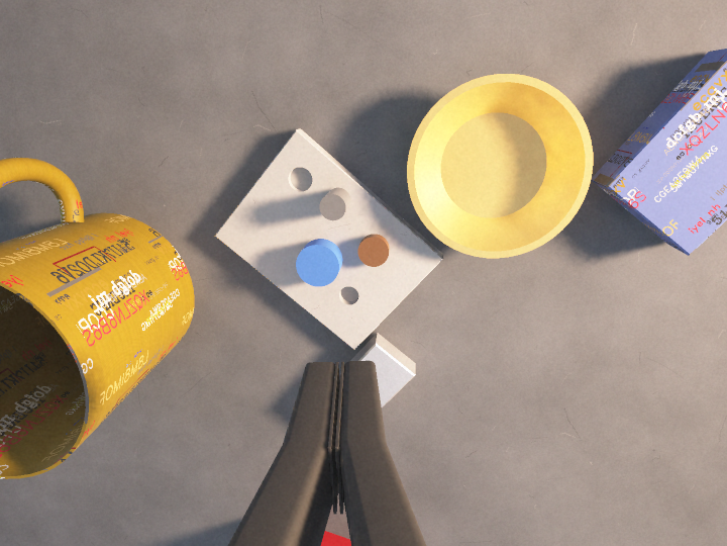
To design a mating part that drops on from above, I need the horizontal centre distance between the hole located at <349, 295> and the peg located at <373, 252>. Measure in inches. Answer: 1
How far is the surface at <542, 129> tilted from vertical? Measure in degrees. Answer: 42
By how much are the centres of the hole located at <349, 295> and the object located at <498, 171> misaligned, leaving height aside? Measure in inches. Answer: 4
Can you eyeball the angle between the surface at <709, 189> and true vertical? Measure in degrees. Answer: 90
